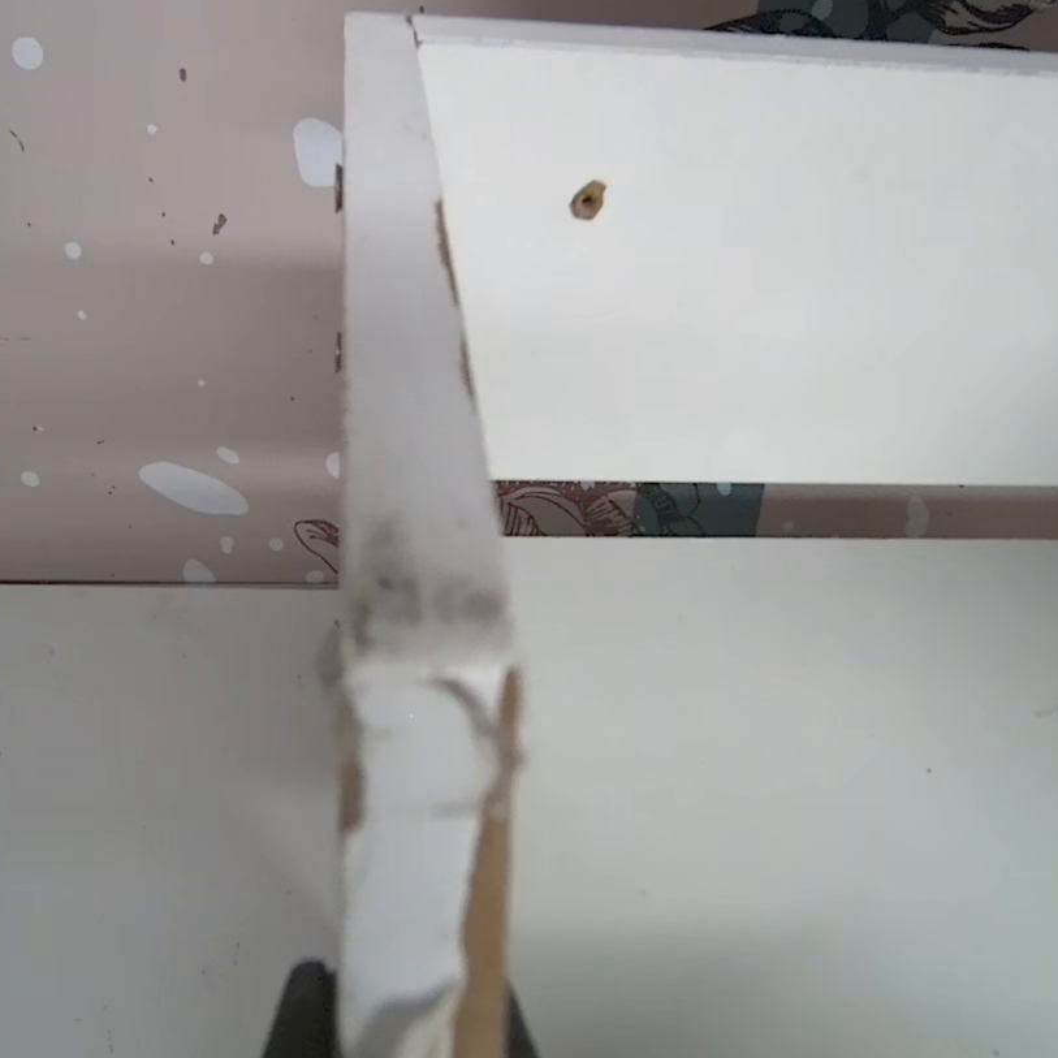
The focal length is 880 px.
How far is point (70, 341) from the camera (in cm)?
46.6
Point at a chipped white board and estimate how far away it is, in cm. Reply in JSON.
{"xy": [916, 264], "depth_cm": 15.4}
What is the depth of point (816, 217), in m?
0.148
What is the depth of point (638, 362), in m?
0.162
